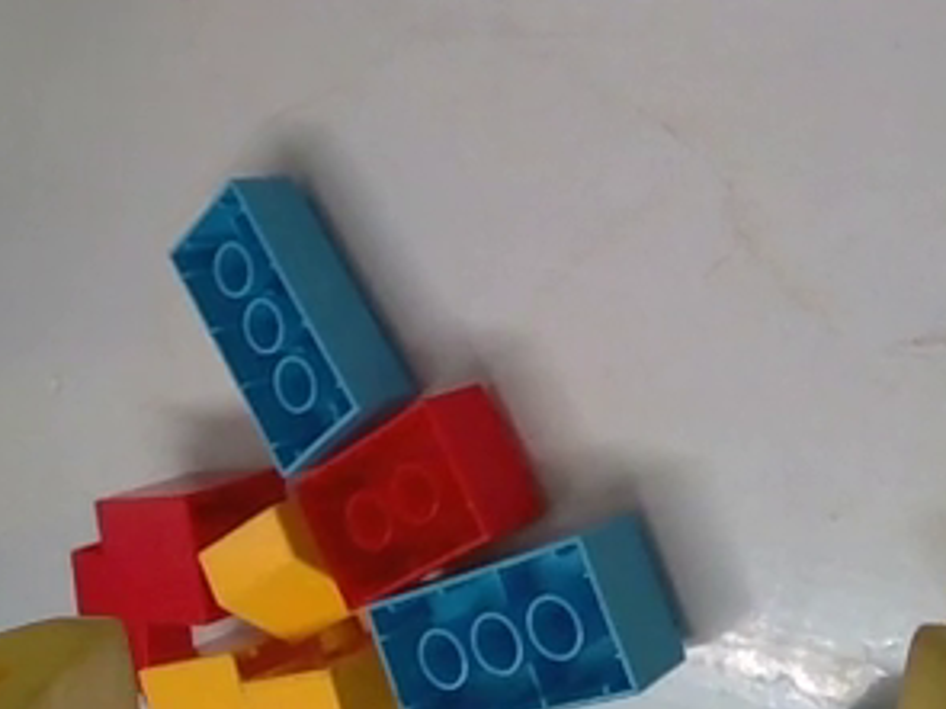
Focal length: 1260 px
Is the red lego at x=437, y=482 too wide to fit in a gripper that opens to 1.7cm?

Yes.

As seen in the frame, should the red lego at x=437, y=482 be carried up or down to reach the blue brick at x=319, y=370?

Up.

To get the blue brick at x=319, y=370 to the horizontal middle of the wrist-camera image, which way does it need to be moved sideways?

Right.

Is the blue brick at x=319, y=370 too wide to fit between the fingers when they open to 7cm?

No.

